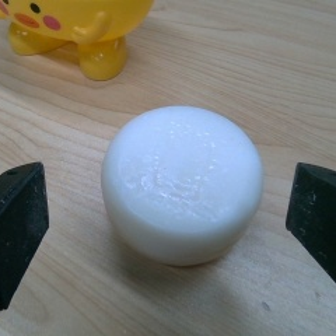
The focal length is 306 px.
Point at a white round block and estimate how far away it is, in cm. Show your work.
Pixel: (182, 183)
Edges: (101, 186), (262, 186)
Apparent size = 262 - 101 = 161 px
Physical size ≈ 6.1 cm
Distance = focal length × physical size / apparent size = 306 × 6.1 / 161 = 11.6 cm
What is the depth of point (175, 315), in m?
0.121
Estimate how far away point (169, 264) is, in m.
0.120
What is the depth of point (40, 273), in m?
0.131
